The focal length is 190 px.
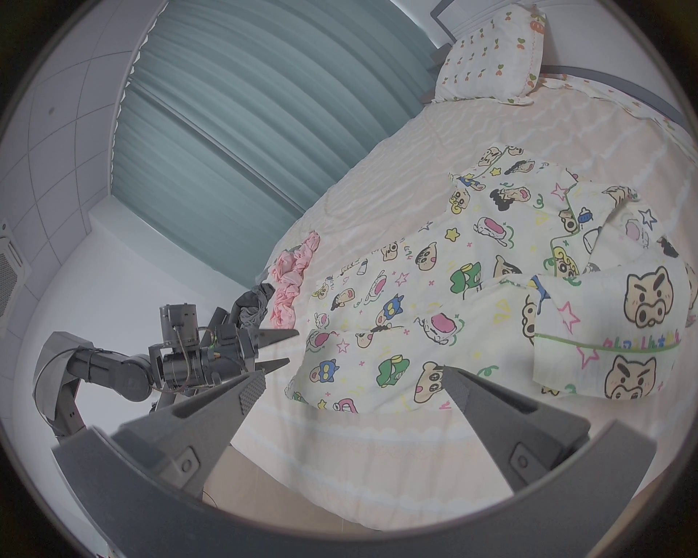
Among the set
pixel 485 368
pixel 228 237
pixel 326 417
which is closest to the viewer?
pixel 485 368

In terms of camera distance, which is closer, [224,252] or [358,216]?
[358,216]

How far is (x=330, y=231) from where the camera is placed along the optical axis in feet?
2.250

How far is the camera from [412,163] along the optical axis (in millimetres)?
519

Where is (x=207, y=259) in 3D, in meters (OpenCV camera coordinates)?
(-1.916, -0.270, 2.176)

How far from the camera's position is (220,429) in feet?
0.162

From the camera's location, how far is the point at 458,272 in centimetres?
22.9

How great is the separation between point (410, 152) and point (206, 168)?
70.84 inches

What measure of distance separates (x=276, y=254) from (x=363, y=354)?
1.256 metres

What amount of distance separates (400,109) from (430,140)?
2.933 ft

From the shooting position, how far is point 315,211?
1.170m

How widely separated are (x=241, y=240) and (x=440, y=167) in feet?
6.996

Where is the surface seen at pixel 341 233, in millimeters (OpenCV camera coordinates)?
(-24, -143, 579)

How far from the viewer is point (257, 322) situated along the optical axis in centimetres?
75.2

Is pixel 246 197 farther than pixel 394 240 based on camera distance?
Yes

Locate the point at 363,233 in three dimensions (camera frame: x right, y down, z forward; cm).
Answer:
(3.9, -11.8, 48.0)

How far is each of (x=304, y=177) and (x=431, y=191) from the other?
1370mm

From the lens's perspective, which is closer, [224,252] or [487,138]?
[487,138]

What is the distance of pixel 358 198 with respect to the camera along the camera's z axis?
27.20 inches

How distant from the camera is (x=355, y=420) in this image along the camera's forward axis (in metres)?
0.219

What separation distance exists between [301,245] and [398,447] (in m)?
0.724

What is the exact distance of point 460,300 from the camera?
7.74 inches

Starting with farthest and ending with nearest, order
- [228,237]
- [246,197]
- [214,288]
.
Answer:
1. [214,288]
2. [228,237]
3. [246,197]
